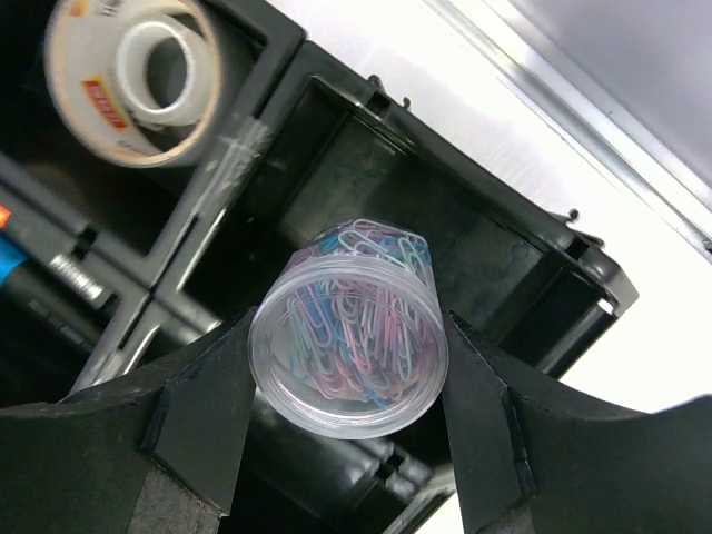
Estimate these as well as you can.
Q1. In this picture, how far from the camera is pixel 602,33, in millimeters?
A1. About 217 mm from the camera.

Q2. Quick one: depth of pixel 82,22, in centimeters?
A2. Approximately 20.2 cm.

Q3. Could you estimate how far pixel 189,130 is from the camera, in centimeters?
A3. 23.7 cm or so.

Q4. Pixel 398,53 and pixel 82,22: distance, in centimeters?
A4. Around 15.2 cm, point to point.

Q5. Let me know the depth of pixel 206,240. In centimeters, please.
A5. 17.4 cm, roughly.

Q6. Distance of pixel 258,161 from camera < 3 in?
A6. no

